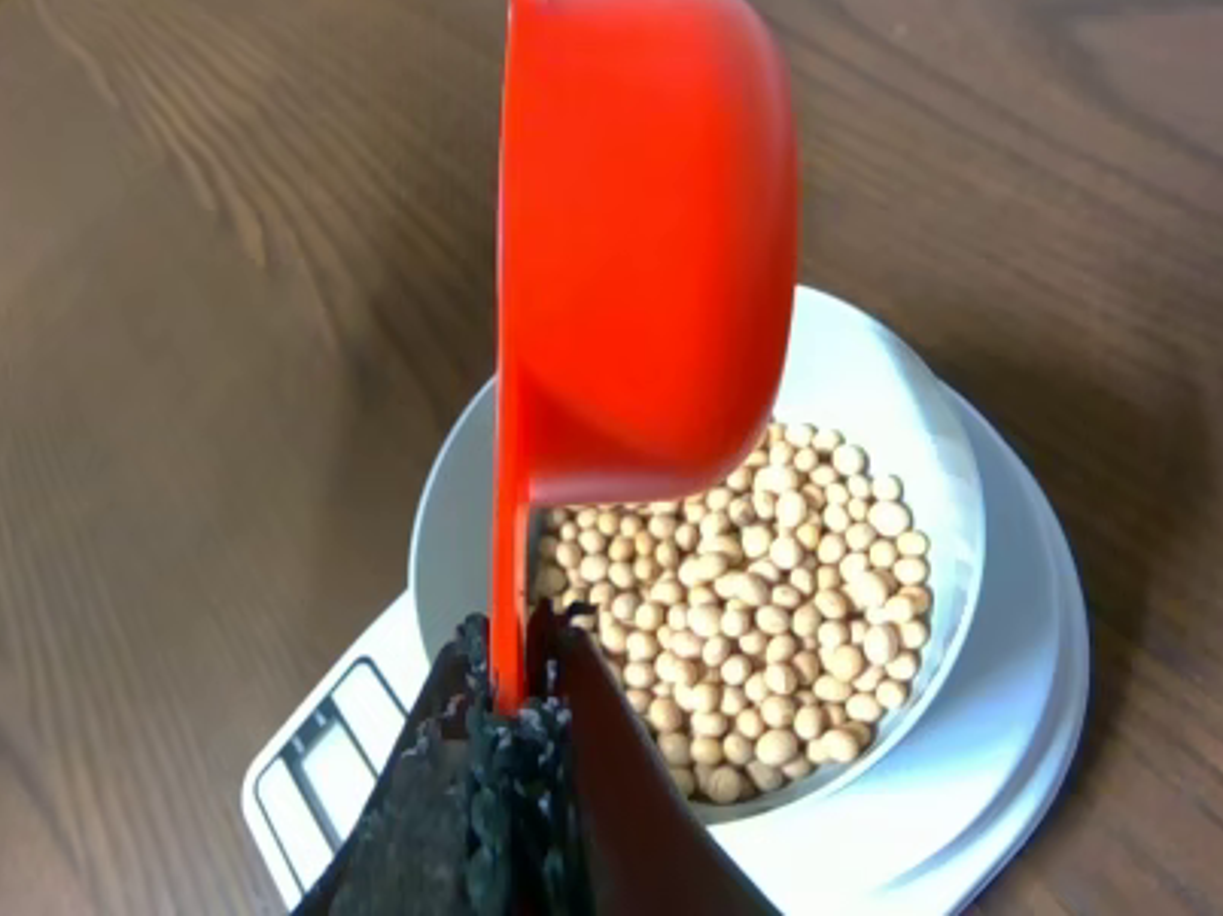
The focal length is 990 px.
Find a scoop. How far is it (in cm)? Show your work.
Position in the image: (652, 184)
Endpoints: (501, 336), (783, 346)
Span in pixels = sqrt((783 - 501)^2 + (346 - 336)^2) = 282 px
Real span: about 2.7 cm
Depth = focal length * real span / span in pixels = 990 * 2.7 / 282 = 9.5 cm
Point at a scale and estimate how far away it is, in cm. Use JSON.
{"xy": [895, 844], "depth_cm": 19.7}
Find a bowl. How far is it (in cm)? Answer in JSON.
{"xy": [859, 388], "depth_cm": 21.0}
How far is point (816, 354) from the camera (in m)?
0.22
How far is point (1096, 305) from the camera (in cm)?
27.0
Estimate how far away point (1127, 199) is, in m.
0.28
